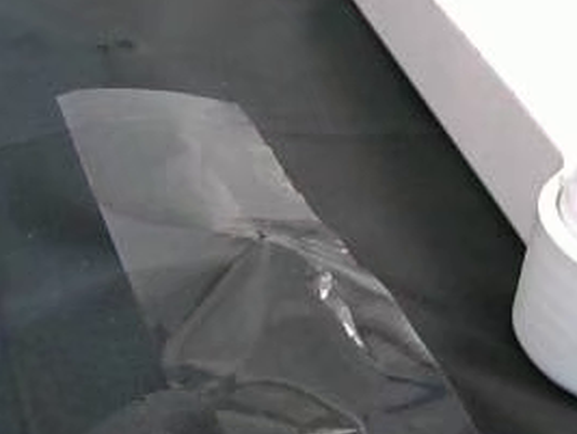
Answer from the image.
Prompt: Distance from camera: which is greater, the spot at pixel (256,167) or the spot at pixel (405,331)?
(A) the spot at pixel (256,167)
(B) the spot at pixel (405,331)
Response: A

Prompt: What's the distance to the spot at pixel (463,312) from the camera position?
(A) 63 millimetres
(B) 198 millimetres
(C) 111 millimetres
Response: B

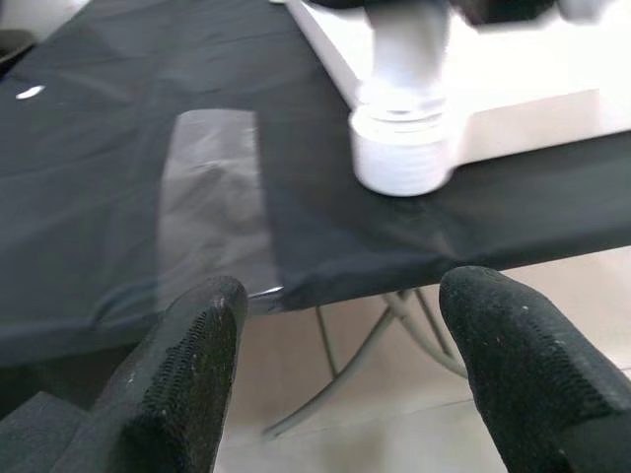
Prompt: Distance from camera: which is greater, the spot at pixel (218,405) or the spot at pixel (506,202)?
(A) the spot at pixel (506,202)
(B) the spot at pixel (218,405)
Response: A

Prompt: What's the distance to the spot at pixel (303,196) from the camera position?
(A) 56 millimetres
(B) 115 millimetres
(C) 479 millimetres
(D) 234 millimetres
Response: D

